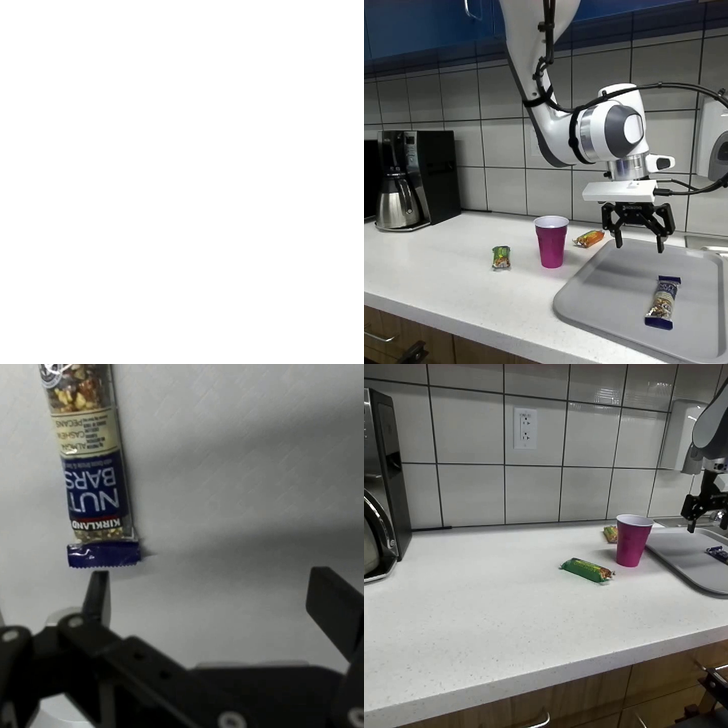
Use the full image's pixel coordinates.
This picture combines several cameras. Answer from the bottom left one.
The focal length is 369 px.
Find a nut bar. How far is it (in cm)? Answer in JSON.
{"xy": [93, 474], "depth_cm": 20.6}
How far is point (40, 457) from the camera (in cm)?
22.5
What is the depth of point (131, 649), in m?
0.093
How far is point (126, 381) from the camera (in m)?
0.200
